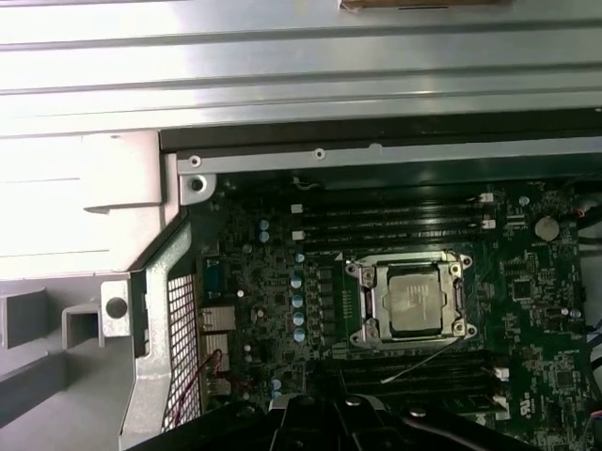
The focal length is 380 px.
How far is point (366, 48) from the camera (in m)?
0.32
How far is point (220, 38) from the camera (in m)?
0.32
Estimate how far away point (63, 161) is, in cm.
31.6
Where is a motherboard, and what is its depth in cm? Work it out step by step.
Pixel: (427, 295)
Endpoints: (199, 321), (582, 315)
Size in the image = sqrt((582 - 199)^2 + (321 - 315)^2) = 383 px
Physical size ≈ 30.3 cm
Distance from the camera = focal length * physical size / size in the image = 380 * 30.3 / 383 = 30.1 cm
